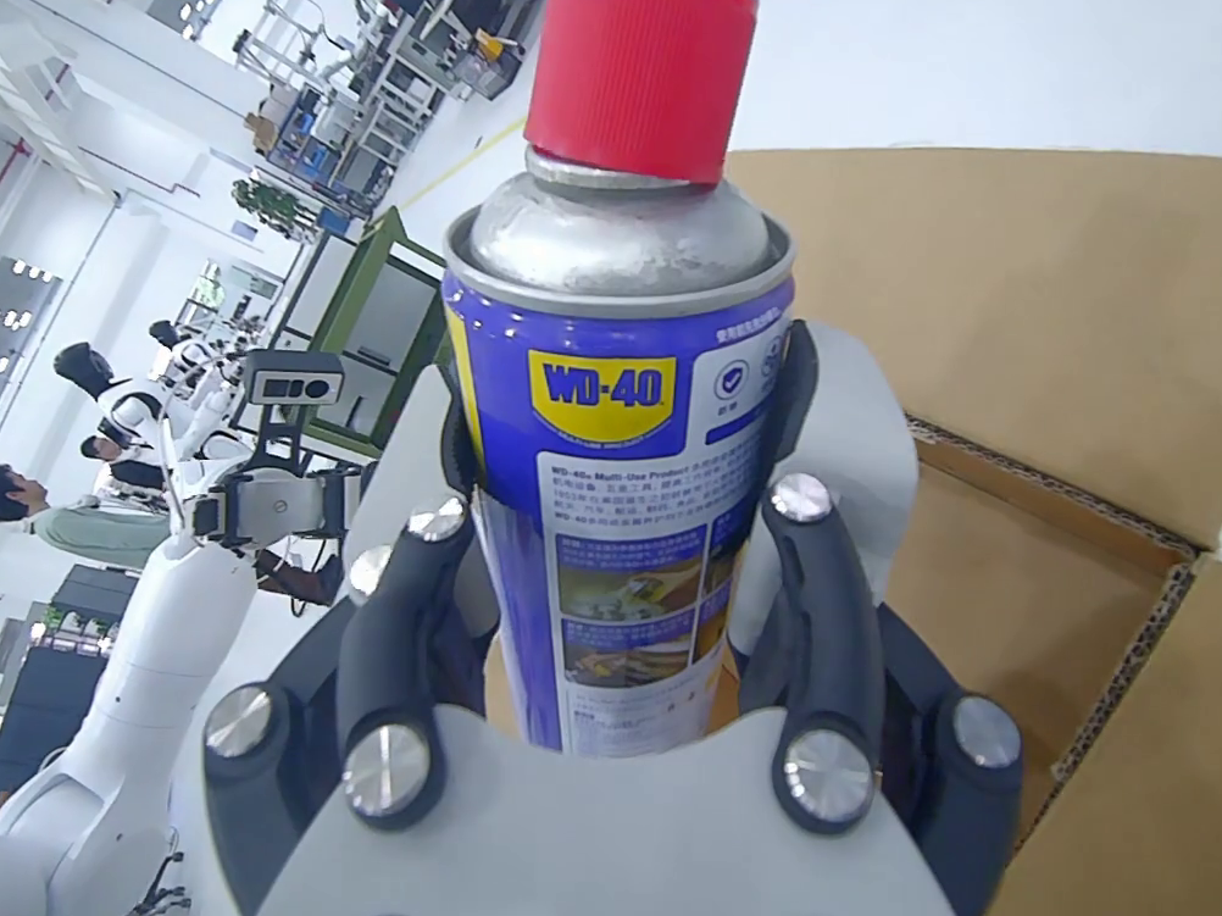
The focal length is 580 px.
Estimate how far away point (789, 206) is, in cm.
33.2
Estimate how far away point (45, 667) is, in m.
3.964
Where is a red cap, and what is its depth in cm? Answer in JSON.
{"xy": [645, 46], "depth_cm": 7.9}
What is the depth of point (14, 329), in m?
5.431
